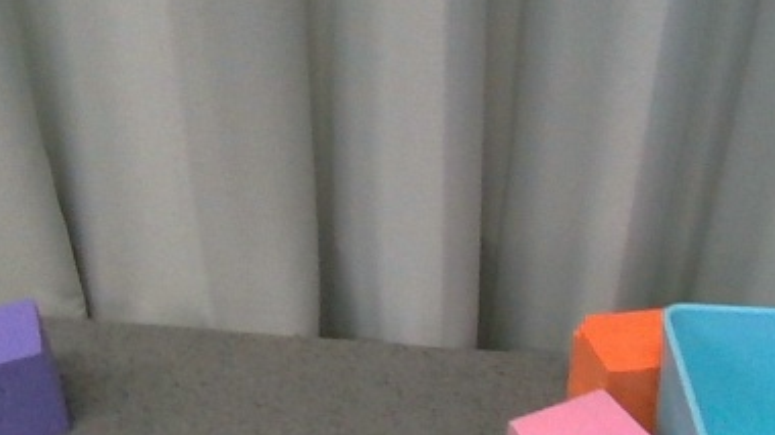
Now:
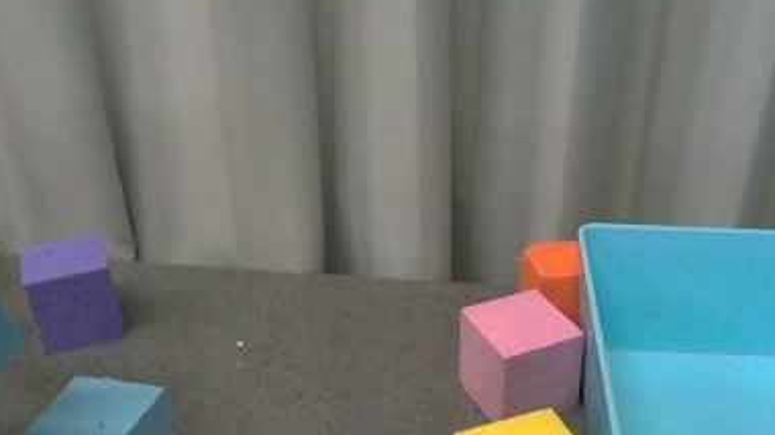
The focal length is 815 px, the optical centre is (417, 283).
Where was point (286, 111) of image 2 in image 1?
[274, 141]
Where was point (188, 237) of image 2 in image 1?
[151, 291]
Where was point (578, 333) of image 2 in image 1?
out of view
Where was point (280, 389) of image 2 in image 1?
out of view
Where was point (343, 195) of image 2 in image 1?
[344, 240]
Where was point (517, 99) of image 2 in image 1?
[566, 126]
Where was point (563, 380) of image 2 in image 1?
out of view
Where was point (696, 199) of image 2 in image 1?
out of view
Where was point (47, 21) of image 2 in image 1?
out of view
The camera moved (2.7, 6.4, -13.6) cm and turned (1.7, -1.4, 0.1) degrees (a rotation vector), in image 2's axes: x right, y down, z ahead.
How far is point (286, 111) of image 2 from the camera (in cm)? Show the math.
Match in image 1: (274, 141)
Lens distortion: small
Corrected for the turn = (274, 141) rotated by (-1.7, 1.4, -0.1) degrees = (295, 167)
Shift in y = 167 − 111 = 56 px
Pixels from centre = 167 − 283 = -116 px
Depth = (focal length × move down − pixels from centre × move ahead) / shift = (815 × 6.4 − (-116) × (-13.6)) / 56 = (5216 − 1577.6) / 56 = 3638.4 / 56 = 65.0 cm
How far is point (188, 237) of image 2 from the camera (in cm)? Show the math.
Match in image 1: (151, 291)
Lens distortion: small
Corrected for the turn = (151, 291) rotated by (-1.7, 1.4, -0.1) degrees = (173, 315)
Shift in y = 315 − 237 = 78 px
Pixels from centre = 315 − 283 = 32 px
Depth = (focal length × move down − pixels from centre × move ahead) / shift = (815 × 6.4 − 32 × (-13.6)) / 78 = (5216 − (-435.2)) / 78 = 5651.2 / 78 = 72.5 cm
